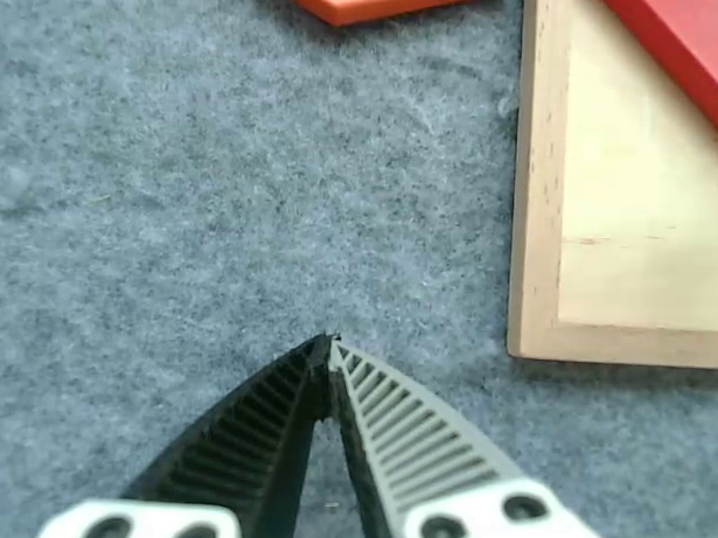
<question>Tell me how far into the scene the point at (x=117, y=302) sits, measured from the camera.</question>
<answer>Roughly 126 mm</answer>
<question>Checking: how far is the point at (x=447, y=72) from my camera right now?</question>
<answer>Roughly 137 mm</answer>
<question>please estimate depth for the point at (x=697, y=430)</question>
<answer>Roughly 138 mm</answer>
<question>Is the separation between the point at (x=109, y=119) and the camera under 200 mm?</question>
<answer>Yep</answer>
<question>Please estimate how far the point at (x=447, y=72) lies from the point at (x=697, y=430).</question>
<answer>Roughly 114 mm</answer>
<question>distance camera the point at (x=426, y=261)</question>
<answer>Roughly 134 mm</answer>
